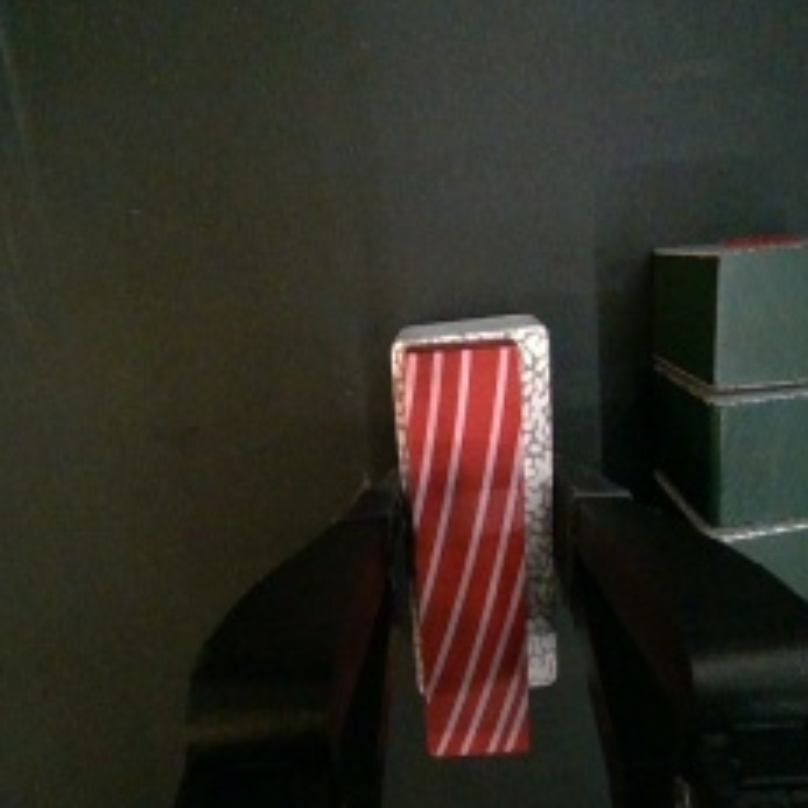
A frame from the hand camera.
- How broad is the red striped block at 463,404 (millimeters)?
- 23 mm or so.
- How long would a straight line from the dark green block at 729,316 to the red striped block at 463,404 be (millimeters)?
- Best guess: 56 mm.
